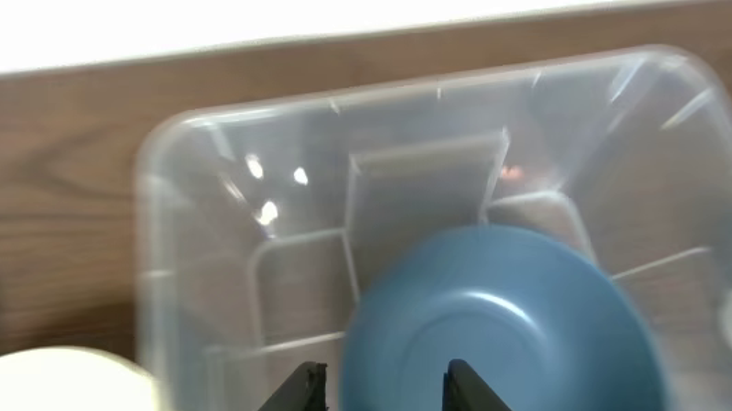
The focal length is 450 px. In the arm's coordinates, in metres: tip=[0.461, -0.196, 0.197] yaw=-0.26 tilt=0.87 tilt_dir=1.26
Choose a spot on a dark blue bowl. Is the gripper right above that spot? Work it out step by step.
Dark blue bowl: at (490, 300)
Going straight down, the gripper lands at: (354, 405)
Error right in the image ≈ 0.084 m
Error up in the image ≈ 0.064 m
Image right, in the arm's axes = (cos(yaw), sin(yaw)) = (cos(-0.26), sin(-0.26)) = (0.966, -0.257)
Image up, in the arm's axes = (-sin(yaw), cos(yaw)) = (0.257, 0.966)
Move = error right × image right + error up × image up = 0.084 × (0.966, -0.257) + 0.064 × (0.257, 0.966) = (0.098, 0.040) m
New position = tip + move = (0.461, -0.196) + (0.098, 0.040) = (0.559, -0.156) m
Length of the move = √(0.098² + 0.040²) = 0.106 m
Lined up (within 0.02 m)? 0.106 ≥ 0.02, so no
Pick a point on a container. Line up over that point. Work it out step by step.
Container: at (592, 150)
Going straight down, the gripper lands at: (354, 405)
Error right in the image ≈ 0.148 m
Error up in the image ≈ 0.152 m
Image right, in the arm's axes = (cos(yaw), sin(yaw)) = (cos(-0.26), sin(-0.26)) = (0.966, -0.257)
Image up, in the arm's axes = (-sin(yaw), cos(yaw)) = (0.257, 0.966)
Move = error right × image right + error up × image up = 0.148 × (0.966, -0.257) + 0.152 × (0.257, 0.966) = (0.182, 0.109) m
New position = tip + move = (0.461, -0.196) + (0.182, 0.109) = (0.643, -0.087) m
Length of the move = √(0.182² + 0.109²) = 0.212 m
Lined up before the move (within 0.02 m)? 0.212 ≥ 0.02, so no
